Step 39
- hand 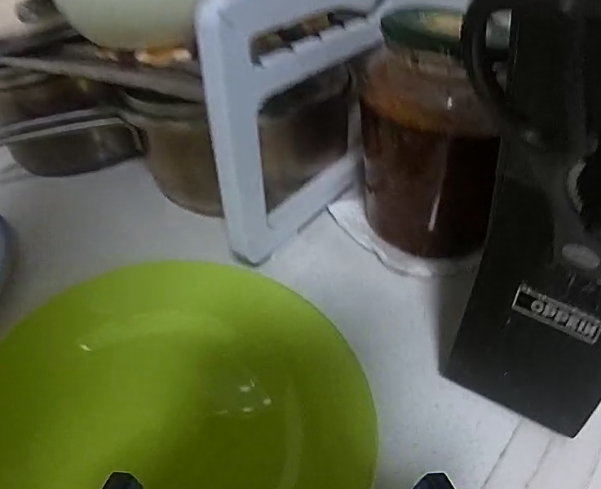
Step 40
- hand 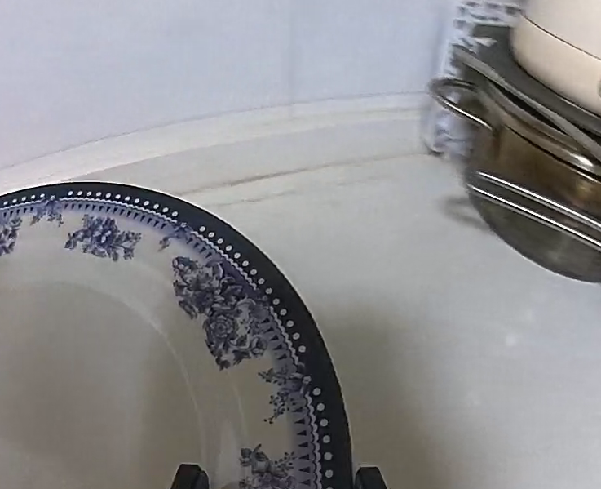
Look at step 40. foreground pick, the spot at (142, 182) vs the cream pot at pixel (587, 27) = cream pot at pixel (587, 27)
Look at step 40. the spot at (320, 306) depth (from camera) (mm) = 317
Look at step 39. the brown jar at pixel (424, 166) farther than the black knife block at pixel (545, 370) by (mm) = 62
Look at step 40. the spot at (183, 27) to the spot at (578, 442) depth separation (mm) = 88
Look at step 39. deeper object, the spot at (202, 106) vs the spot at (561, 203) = spot at (202, 106)
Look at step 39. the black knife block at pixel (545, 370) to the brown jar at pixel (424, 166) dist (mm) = 122
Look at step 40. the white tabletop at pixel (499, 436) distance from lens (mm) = 252
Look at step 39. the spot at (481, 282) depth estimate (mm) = 203
